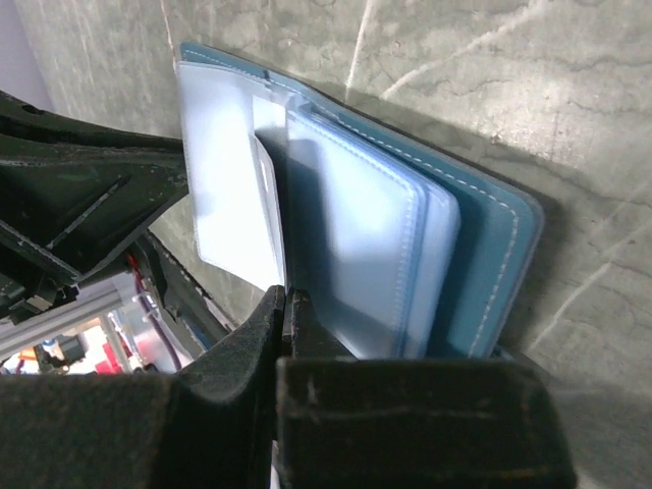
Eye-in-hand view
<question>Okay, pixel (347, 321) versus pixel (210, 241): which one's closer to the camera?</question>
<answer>Pixel (347, 321)</answer>
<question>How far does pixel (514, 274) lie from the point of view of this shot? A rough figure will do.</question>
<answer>9 cm</answer>
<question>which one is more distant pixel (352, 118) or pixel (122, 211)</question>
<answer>Pixel (122, 211)</answer>
